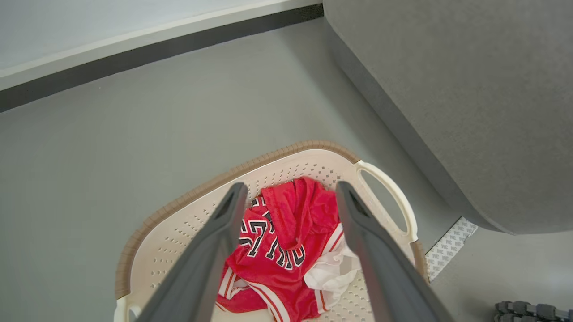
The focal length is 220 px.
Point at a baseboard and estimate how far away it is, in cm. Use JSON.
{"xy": [114, 61], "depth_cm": 39.8}
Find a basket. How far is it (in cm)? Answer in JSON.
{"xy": [319, 160], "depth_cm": 29.4}
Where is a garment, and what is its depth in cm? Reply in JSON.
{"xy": [291, 227], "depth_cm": 31.1}
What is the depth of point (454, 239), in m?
0.433
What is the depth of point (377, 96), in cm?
41.0
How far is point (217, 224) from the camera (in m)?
0.080
